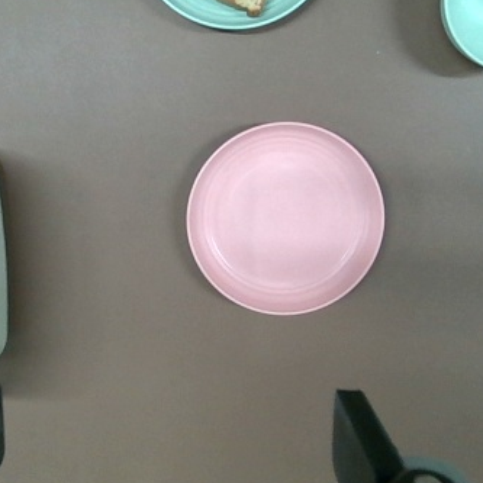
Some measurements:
How wide must the gripper open to fit around the plate near <285, 208>? No need to be exact.
Approx. 20 centimetres
The plate near <285, 208> is how far from the camera? No need to be exact.
Approx. 59 centimetres
